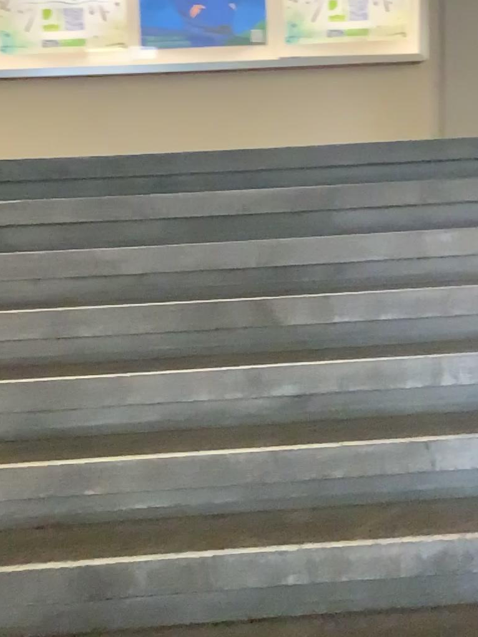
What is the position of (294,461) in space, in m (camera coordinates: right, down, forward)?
(0.14, 0.36, 2.46)

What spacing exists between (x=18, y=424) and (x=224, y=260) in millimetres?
960

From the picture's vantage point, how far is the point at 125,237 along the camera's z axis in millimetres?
3350

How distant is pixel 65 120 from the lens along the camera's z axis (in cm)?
392

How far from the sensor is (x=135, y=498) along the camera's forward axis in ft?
7.57

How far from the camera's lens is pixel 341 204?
3.46 metres

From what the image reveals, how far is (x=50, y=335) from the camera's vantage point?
285 centimetres

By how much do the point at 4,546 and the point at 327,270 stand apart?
139 centimetres

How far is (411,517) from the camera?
2.33 metres

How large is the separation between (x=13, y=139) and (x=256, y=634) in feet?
7.94

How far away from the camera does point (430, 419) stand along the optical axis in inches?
105

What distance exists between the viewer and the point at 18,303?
3.02 metres

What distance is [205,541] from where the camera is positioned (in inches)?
86.3

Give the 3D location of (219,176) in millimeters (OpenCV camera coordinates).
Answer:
(-71, -503, 3616)

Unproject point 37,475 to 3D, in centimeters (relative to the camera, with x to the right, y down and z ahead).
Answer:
(-48, 38, 234)
